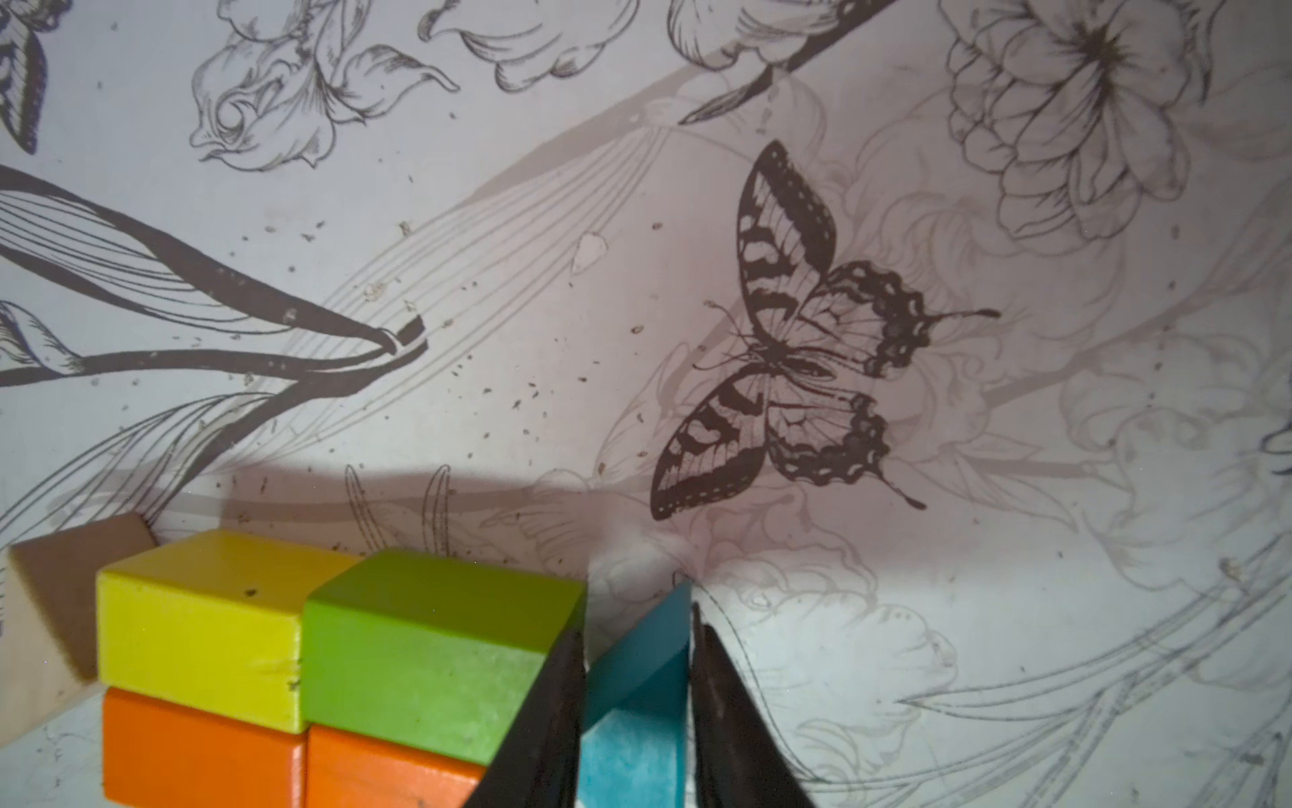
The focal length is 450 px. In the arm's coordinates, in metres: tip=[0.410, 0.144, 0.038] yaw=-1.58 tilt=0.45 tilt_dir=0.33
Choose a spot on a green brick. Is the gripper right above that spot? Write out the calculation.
Green brick: at (434, 628)
Where the gripper would land: (653, 598)
Error right in the image: about -0.046 m
Error up in the image: about 0.003 m
Image right, in the arm's axes = (cos(yaw), sin(yaw)) = (cos(-1.58), sin(-1.58)) = (-0.009, -1.000)
Image up, in the arm's axes = (-sin(yaw), cos(yaw)) = (1.000, -0.009)
Move = error right * image right + error up * image up = -0.046 * (-0.009, -1.000) + 0.003 * (1.000, -0.009) = (0.003, 0.046) m
Target = tip + move = (0.410, 0.144) + (0.003, 0.046) = (0.413, 0.190) m
Distance to move = sqrt(0.003^2 + 0.046^2) = 0.046 m
Lined up (within 0.02 m)? 0.046 >= 0.02, so no
